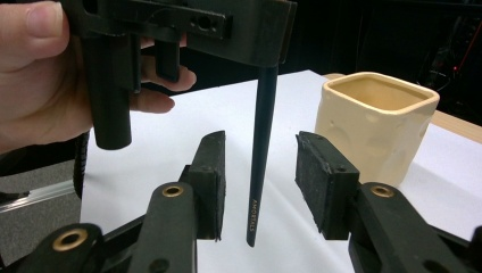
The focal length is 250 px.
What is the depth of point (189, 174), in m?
0.07
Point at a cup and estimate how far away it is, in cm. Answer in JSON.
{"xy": [396, 101], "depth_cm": 25.2}
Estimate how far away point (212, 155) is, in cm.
8.0
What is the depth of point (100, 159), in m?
0.33
